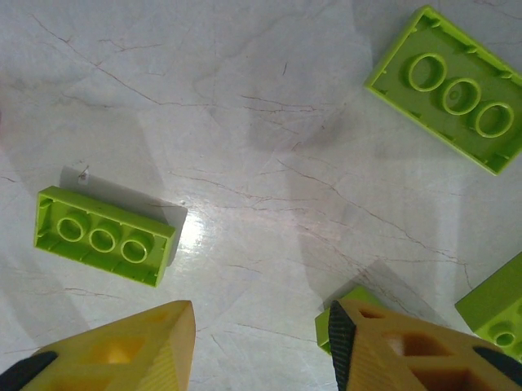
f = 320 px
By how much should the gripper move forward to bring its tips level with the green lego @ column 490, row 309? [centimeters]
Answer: ~4.2 centimeters
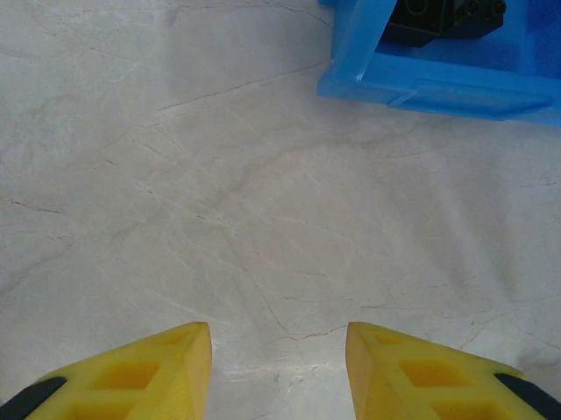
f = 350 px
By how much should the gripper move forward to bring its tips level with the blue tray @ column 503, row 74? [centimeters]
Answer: ~10.9 centimeters
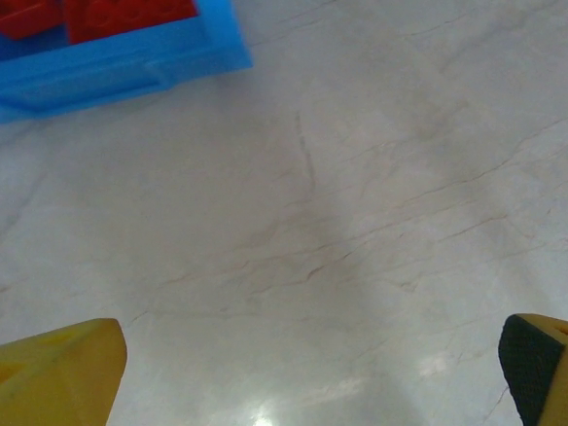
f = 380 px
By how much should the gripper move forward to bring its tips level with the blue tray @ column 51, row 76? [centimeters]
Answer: ~9.5 centimeters
